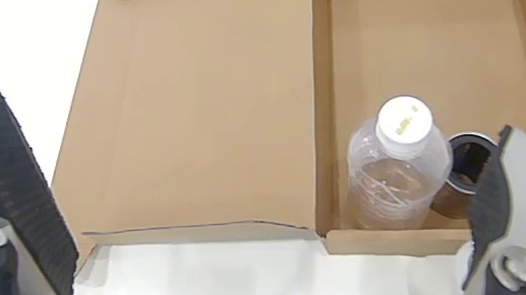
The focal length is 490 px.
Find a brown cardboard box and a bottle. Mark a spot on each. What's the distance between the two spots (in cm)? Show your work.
Brown cardboard box: pixel (233, 68), depth ≈ 47.0 cm
Bottle: pixel (401, 158), depth ≈ 28.4 cm
Gap in the image plane ≈ 13.2 cm
Depth gap = 47.0 - 28.4 = 18.6 cm
Straight-line distance = sqrt(gap in the image plane^2 + depth gap^2) = sqrt(13.2^2 + 18.6^2) = 22.8 cm
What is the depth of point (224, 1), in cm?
51.4
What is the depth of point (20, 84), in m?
0.561
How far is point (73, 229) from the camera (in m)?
0.452
